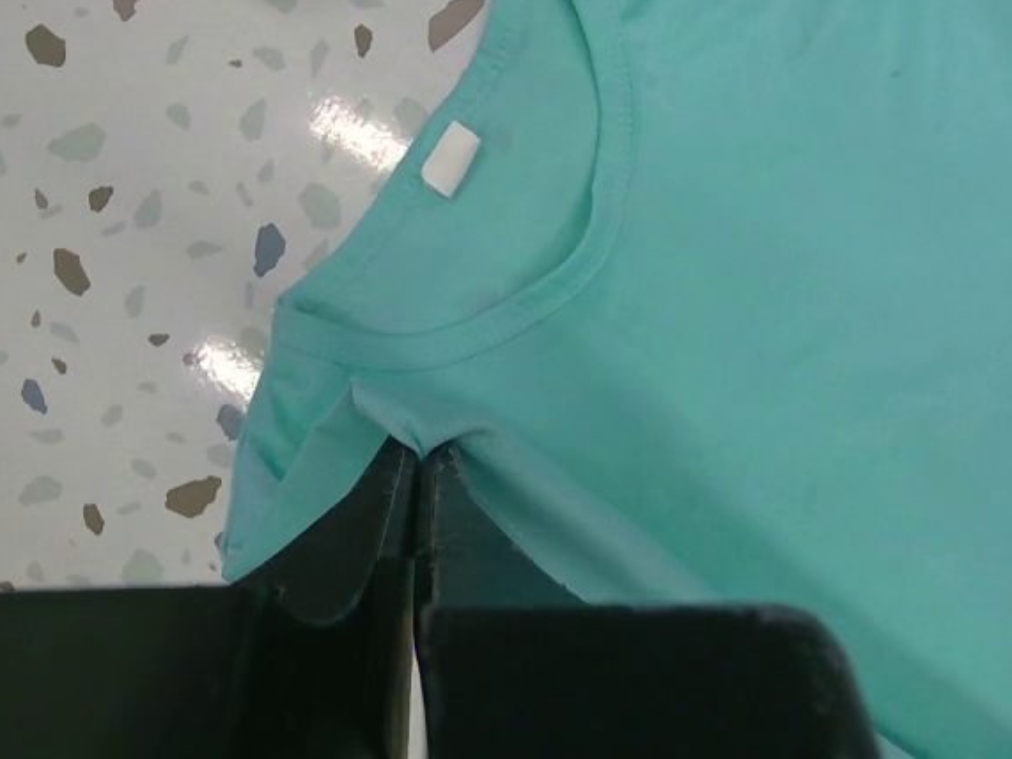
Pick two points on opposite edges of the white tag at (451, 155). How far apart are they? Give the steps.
Physical size ≈ 2.6 cm
Endpoints: (434, 187), (467, 128)
Size in pixels = √((467 - 434)² + (187 - 128)²) = 68 px
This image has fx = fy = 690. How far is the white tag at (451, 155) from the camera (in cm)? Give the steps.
Distance = focal length · physical size / size in pixels = 690 · 2.6 / 68 = 26.4 cm
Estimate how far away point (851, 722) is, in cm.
3.1
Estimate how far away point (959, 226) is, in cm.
26.7
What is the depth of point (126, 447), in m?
0.292
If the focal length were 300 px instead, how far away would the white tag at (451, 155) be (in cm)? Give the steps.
Distance = focal length · physical size / size in pixels = 300 · 2.6 / 68 = 11.5 cm
